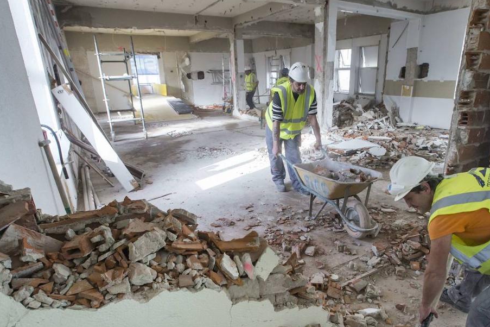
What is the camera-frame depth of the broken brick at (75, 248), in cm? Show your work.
Edge pixels: (60, 252), (93, 244)
Actual size parallel to the image plane ≈ 14.9 cm
Apparent size = √((93 − 60)² + (252 − 244)²) = 34 px
Focal length ≈ 300 px
Depth = focal length × actual size ÷ apparent size = 300 × 14.9 ÷ 34 = 131.5 cm
